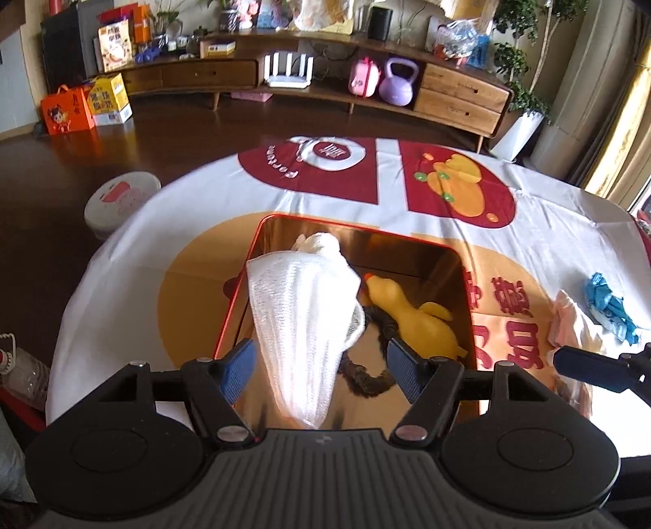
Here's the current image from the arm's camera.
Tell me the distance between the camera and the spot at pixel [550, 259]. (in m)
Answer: 0.367
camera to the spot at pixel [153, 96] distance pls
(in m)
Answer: 1.558
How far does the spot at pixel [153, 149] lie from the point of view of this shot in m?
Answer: 1.265
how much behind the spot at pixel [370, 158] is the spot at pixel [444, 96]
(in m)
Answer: 0.867
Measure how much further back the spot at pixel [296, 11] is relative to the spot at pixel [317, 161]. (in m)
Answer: 0.760
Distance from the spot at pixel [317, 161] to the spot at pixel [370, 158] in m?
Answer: 0.085
